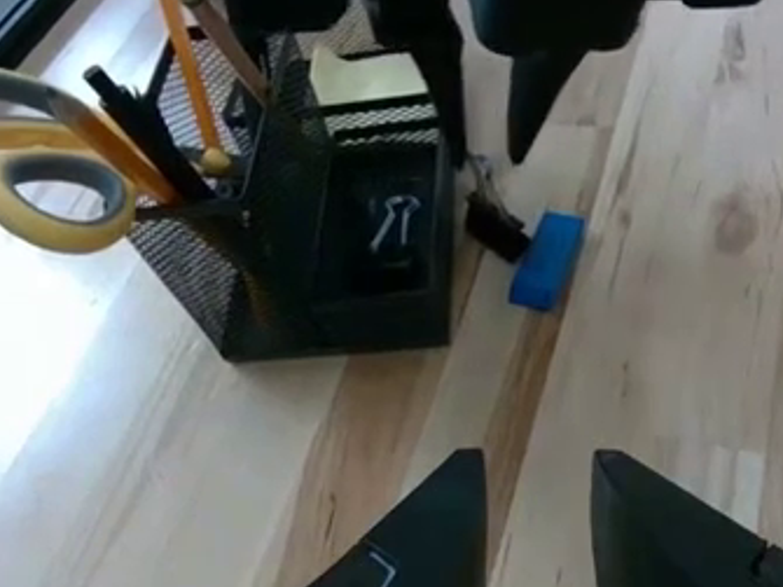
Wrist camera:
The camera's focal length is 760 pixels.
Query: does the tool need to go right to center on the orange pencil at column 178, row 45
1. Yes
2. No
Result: 2
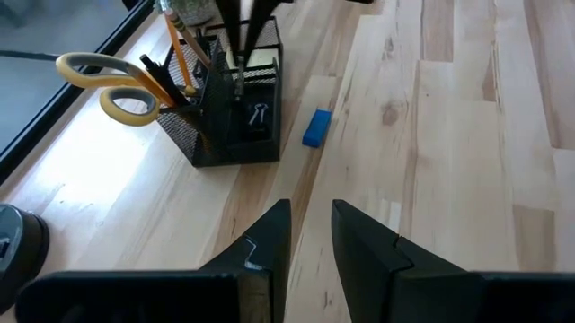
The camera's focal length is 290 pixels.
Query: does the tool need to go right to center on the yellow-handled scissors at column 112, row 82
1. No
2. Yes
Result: 1
